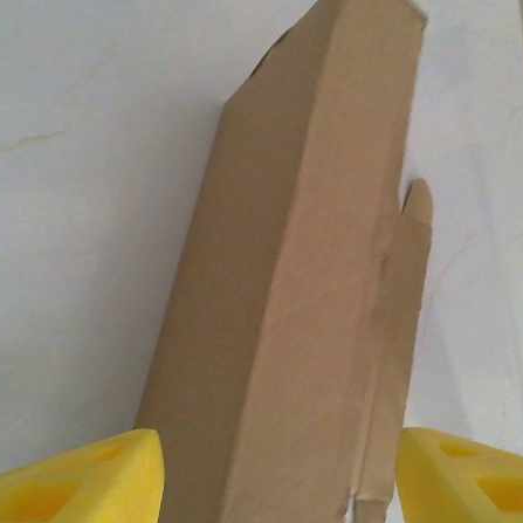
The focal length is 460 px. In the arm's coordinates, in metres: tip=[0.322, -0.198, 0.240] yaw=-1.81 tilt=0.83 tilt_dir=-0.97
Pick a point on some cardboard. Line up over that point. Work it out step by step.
Cardboard: at (273, 403)
Spot straight below the gripper: (60, 379)
Error right in the picture ≈ 0.048 m
Error up in the picture ≈ -0.002 m
Picture right, in the arm's axes = (cos(yaw), sin(yaw)) = (cos(-1.81), sin(-1.81)) = (-0.237, -0.972)
Picture up, in the arm's axes = (-sin(yaw), cos(yaw)) = (0.972, -0.237)
Move = error right × picture right + error up × picture up = 0.048 × (-0.237, -0.972) + (-0.002) × (0.972, -0.237) = (-0.013, -0.046) m
New position = tip + move = (0.322, -0.198) + (-0.013, -0.046) = (0.309, -0.244) m
Distance to move = √((-0.013)² + (-0.046)²) = 0.048 m
Lined up to begin with (within 0.02 m)? 0.048 ≥ 0.02, so no
